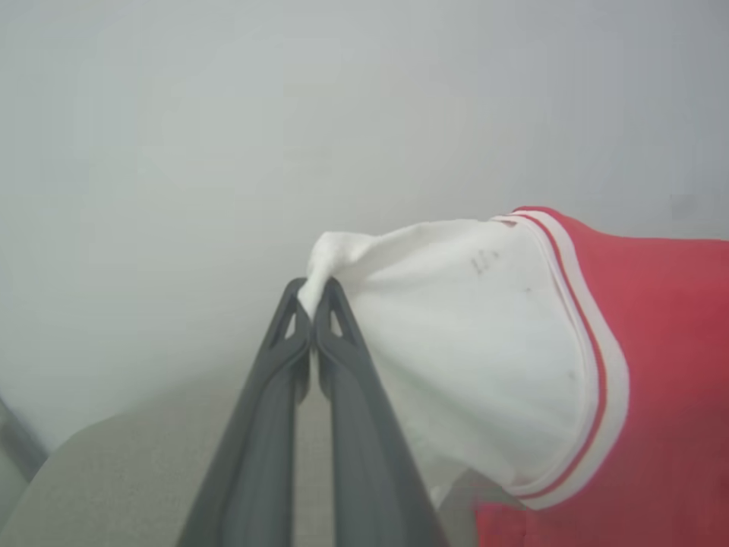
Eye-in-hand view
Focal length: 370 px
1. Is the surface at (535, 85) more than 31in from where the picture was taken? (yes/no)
no
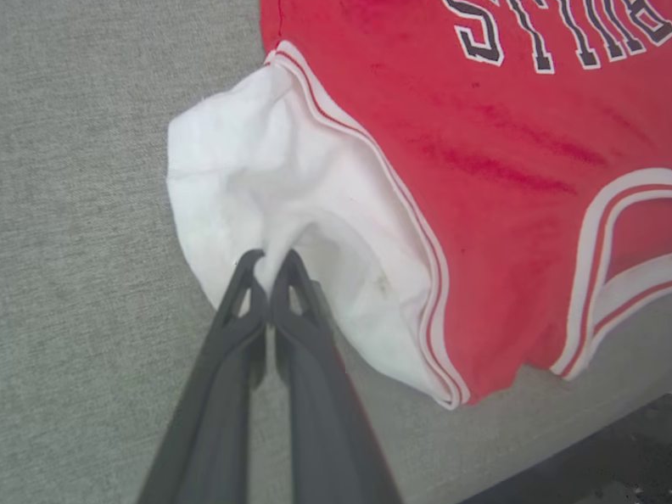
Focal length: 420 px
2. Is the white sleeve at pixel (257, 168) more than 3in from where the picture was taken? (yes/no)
yes
